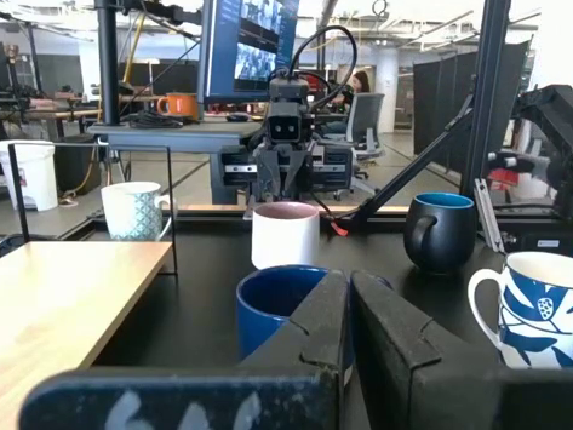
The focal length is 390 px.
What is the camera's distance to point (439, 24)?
425.9 cm

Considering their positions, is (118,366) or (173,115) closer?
(118,366)

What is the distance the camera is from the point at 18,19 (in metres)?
4.365

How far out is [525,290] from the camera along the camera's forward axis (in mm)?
315

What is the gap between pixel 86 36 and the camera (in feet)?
15.037

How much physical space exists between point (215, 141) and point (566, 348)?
95.3 centimetres

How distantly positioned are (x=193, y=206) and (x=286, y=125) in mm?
384

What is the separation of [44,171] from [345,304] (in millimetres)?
4121

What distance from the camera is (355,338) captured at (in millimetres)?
92

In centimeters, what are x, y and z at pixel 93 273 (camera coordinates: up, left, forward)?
(-6.7, 22.2, 46.6)

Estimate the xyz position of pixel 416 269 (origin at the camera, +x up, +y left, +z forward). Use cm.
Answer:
(-8.4, -20.0, 59.1)

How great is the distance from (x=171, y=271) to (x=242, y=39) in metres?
0.774

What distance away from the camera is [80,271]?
47.0 centimetres

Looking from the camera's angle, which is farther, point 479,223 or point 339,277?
point 479,223

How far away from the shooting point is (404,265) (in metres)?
0.606

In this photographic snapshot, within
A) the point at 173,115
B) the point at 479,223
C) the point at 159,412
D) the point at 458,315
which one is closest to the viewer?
the point at 159,412

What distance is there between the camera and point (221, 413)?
36 millimetres

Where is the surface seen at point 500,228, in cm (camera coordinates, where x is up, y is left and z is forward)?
(-2.4, -39.1, 68.8)

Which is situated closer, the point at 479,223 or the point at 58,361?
the point at 58,361

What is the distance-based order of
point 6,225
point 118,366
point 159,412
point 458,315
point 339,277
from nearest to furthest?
1. point 159,412
2. point 339,277
3. point 118,366
4. point 458,315
5. point 6,225

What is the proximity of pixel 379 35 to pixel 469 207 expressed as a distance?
441.6 centimetres

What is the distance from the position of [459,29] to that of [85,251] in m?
4.801

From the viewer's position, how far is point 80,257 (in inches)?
19.97
